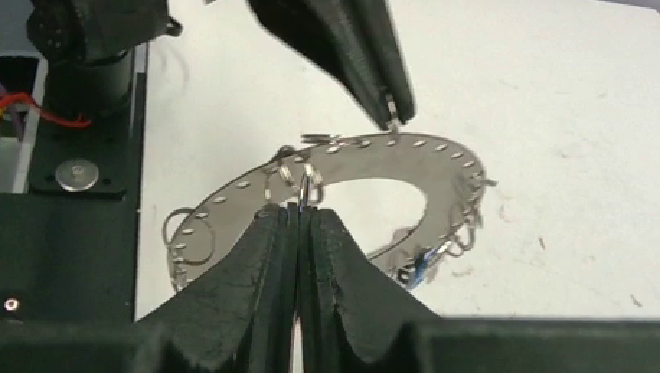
| distance from camera to pixel 531,258 | 0.55 m |
| measured depth of pixel 597,6 | 0.86 m |
| distance from pixel 597,6 to pixel 208,307 | 0.90 m |
| viewer distance to pixel 373,340 | 0.07 m |
